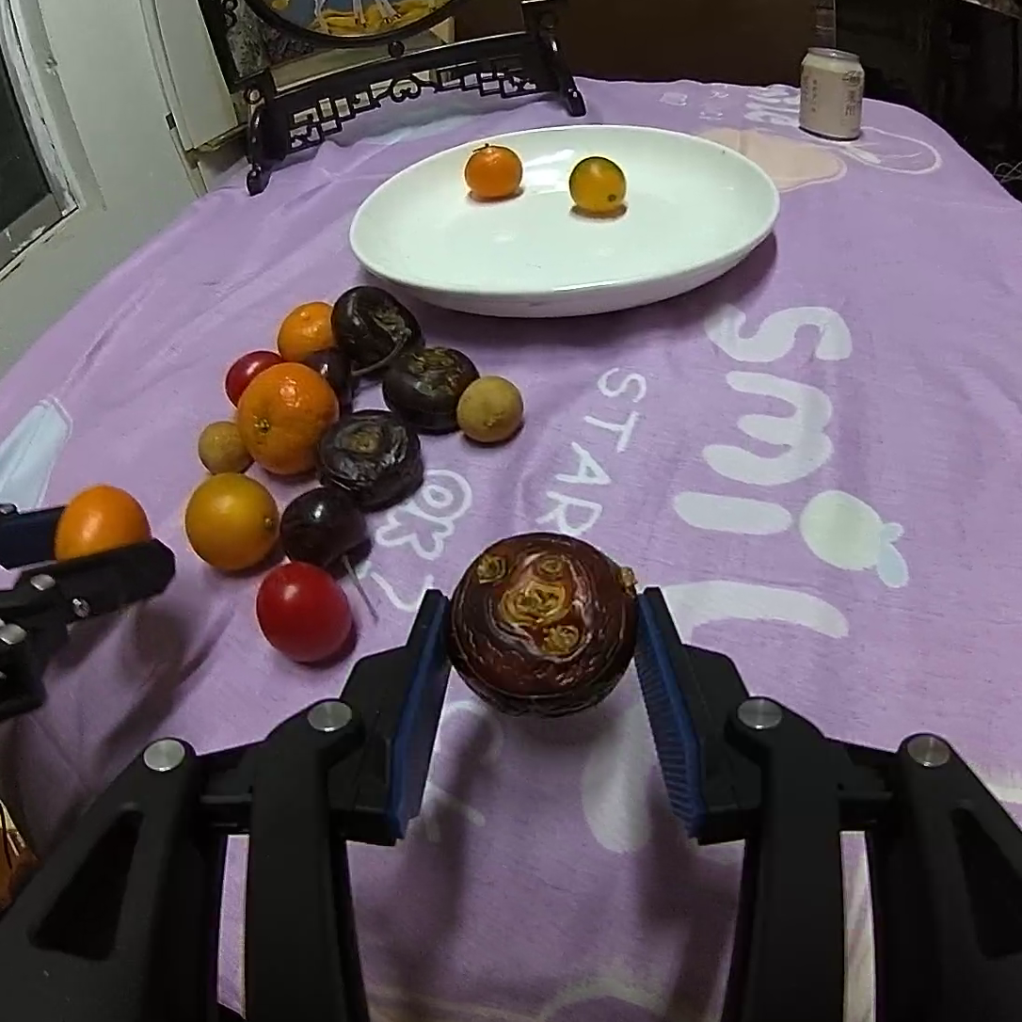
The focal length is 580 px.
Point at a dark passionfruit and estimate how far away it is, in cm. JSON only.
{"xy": [542, 635], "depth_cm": 10.7}
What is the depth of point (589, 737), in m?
0.145
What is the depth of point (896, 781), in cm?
6.1
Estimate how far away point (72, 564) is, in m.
0.117
